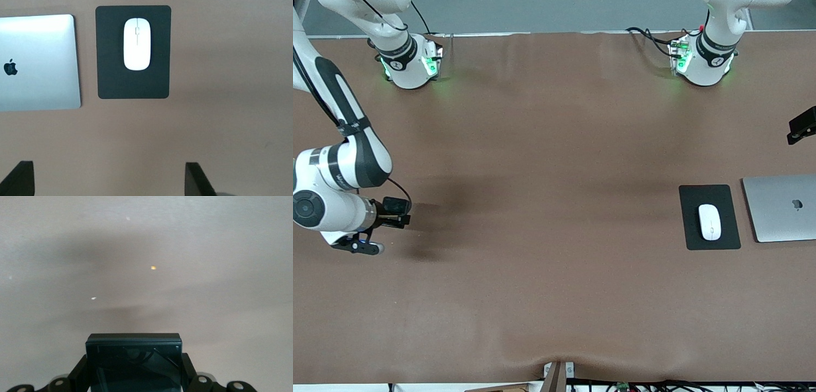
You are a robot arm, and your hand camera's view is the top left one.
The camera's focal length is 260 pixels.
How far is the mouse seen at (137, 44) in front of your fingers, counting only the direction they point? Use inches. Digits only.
16.1

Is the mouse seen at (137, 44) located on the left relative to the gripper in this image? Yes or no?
no

